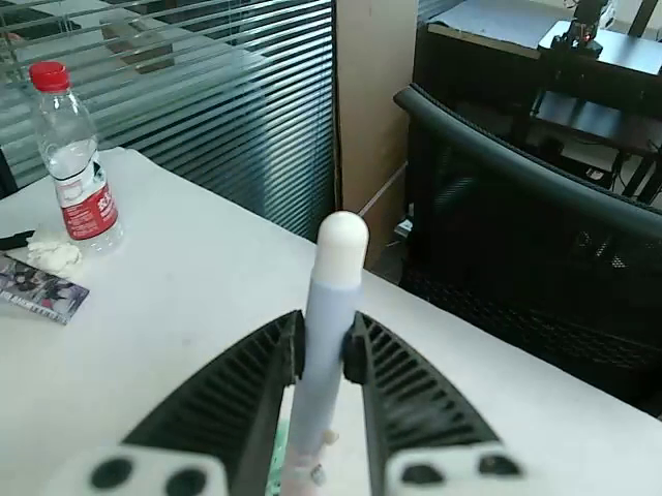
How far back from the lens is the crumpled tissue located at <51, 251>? 51.1 centimetres
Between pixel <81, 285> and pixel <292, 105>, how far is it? 74.5 centimetres
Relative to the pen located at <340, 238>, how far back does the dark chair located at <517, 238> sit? 46.9 centimetres
